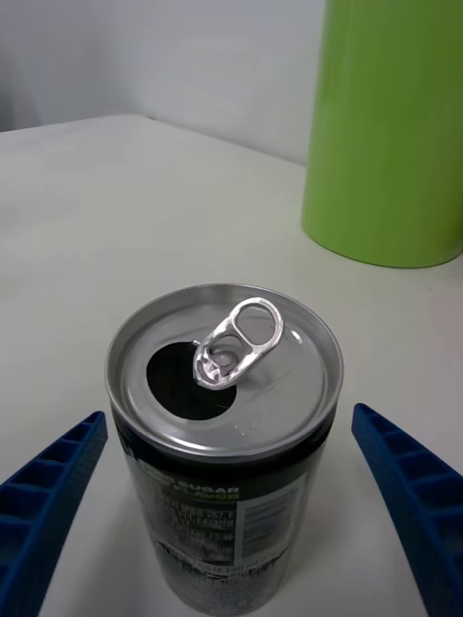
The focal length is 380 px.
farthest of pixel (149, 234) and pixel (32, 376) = pixel (149, 234)
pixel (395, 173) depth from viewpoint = 26.3 centimeters
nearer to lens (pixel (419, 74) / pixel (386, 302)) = pixel (419, 74)
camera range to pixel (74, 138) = 60.0 centimeters
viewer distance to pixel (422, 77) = 22.6 centimeters
